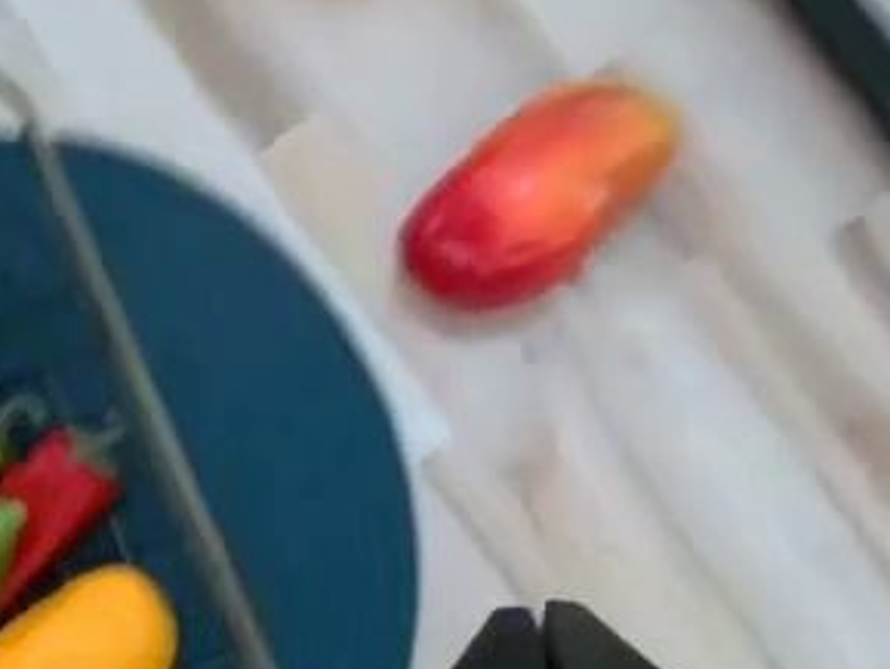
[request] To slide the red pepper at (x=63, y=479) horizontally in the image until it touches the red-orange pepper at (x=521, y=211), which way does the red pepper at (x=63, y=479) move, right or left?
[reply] right
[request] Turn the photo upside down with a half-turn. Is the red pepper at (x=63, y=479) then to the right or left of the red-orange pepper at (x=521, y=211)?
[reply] right
